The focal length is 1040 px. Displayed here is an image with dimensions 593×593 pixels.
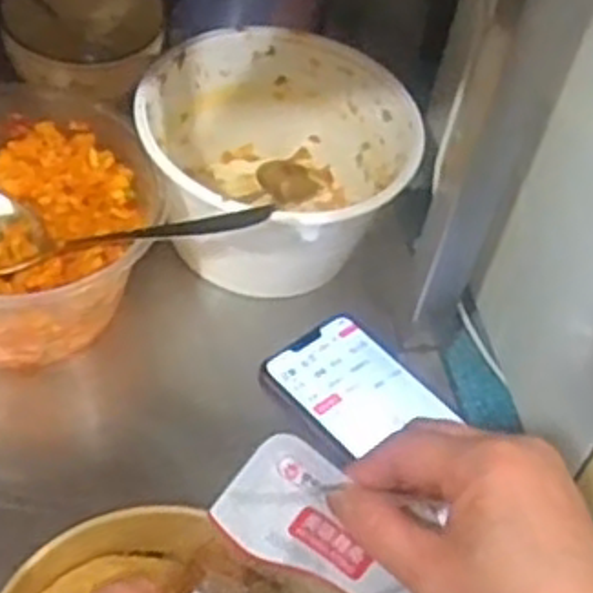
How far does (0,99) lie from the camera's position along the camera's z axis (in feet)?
2.074

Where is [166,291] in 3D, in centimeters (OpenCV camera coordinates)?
(-8.4, -0.4, 67.5)

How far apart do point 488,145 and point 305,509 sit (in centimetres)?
24.9

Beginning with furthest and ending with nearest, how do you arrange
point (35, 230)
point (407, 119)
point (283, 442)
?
1. point (407, 119)
2. point (35, 230)
3. point (283, 442)

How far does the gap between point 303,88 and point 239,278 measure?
0.499 feet

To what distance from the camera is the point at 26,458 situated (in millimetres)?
653

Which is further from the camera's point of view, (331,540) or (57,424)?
(57,424)

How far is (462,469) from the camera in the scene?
358 millimetres

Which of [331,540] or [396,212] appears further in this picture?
[396,212]

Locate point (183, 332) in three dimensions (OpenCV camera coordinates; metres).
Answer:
(-0.074, 0.024, 0.677)

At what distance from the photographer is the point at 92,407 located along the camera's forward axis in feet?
2.189

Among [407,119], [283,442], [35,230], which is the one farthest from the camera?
[407,119]

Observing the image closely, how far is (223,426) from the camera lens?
26.52 inches

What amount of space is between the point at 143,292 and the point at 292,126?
0.535 feet

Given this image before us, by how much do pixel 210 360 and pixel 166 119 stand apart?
15.7 cm

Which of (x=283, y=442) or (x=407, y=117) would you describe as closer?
(x=283, y=442)

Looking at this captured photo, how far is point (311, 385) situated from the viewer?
0.615 m

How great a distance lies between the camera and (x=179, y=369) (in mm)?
676

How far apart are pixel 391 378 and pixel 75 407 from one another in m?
0.203

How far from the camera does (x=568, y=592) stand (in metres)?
0.333

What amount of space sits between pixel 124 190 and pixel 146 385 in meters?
0.136

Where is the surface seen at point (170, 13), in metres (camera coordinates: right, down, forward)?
(-0.089, -0.200, 0.740)

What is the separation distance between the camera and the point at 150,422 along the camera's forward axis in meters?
0.672
